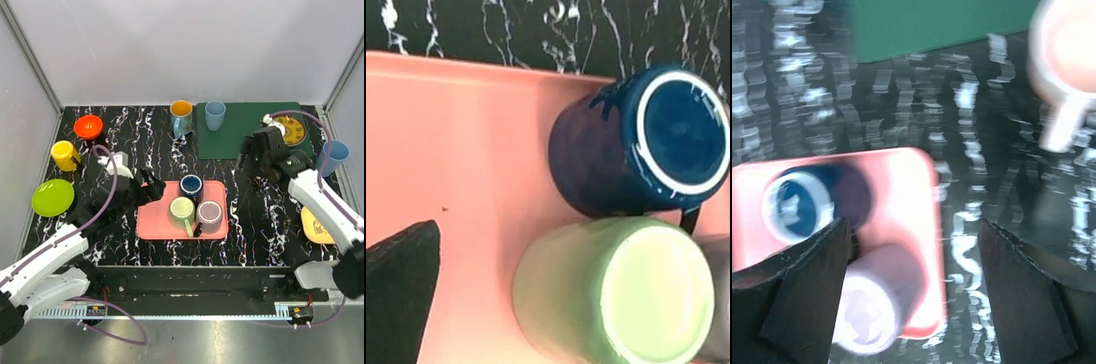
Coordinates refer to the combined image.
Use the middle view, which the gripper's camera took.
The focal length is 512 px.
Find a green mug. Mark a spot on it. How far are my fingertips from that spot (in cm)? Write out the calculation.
Where the fingertips would meet: at (591, 240), depth ≈ 14.9 cm
Green mug: at (623, 300), depth ≈ 24.3 cm
Forward = object depth − fingertip depth = 24.3 − 14.9 = 9.4 cm
Right of the fingertips ≈ 1.4 cm
Down from the fingertips ≈ 4.1 cm
Distance = √(forward² + right² + down²) = √(9.4² + 1.4² + 4.1²) = 10.4 cm
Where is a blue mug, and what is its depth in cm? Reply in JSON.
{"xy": [642, 143], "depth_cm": 27.0}
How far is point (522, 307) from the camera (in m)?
0.29
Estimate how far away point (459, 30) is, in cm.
31.8
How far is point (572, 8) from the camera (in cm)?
36.5
